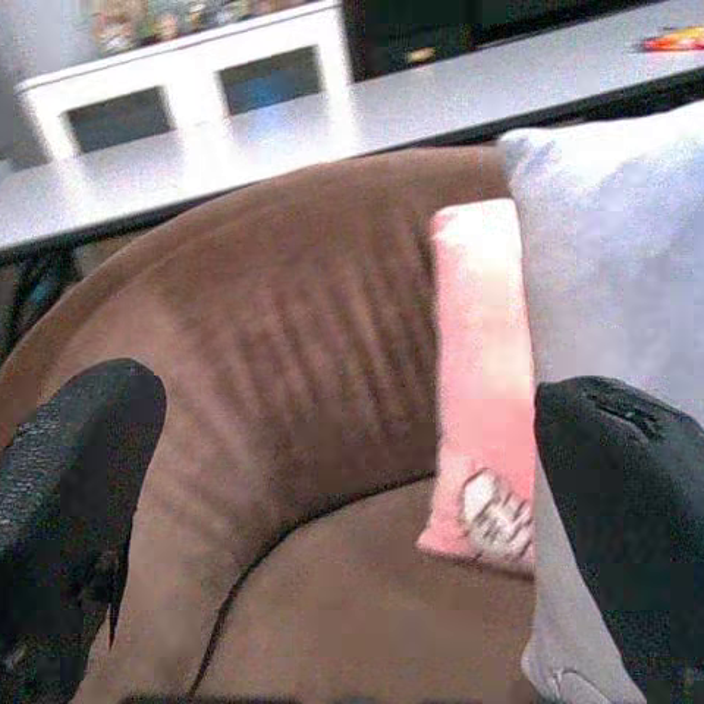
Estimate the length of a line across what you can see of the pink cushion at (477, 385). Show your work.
True size ≈ 33.7 cm
Edges: (475, 558), (481, 202)
Size in the image = √((481 - 475)² + (558 - 202)²) = 356 px
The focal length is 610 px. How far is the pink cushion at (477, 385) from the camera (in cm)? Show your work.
Distance from the camera = focal length × true size / size in the image = 610 × 33.7 / 356 = 57.7 cm
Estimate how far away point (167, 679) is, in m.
0.485
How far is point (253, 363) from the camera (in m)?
0.600
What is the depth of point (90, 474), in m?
0.072
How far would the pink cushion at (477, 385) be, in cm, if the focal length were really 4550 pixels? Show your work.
Distance from the camera = focal length × true size / size in the image = 4550 × 33.7 / 356 = 430.7 cm
